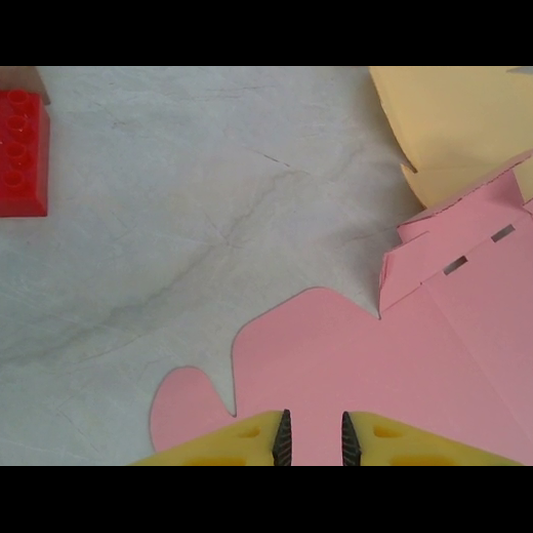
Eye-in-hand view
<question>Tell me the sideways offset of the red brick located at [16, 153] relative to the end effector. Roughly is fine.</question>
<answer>6 in left</answer>
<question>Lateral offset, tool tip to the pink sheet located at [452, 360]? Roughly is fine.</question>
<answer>3 in right</answer>
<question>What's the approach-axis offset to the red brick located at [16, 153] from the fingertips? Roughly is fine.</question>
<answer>about 5 in</answer>
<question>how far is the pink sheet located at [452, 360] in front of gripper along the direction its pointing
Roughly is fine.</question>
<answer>about 5 in</answer>
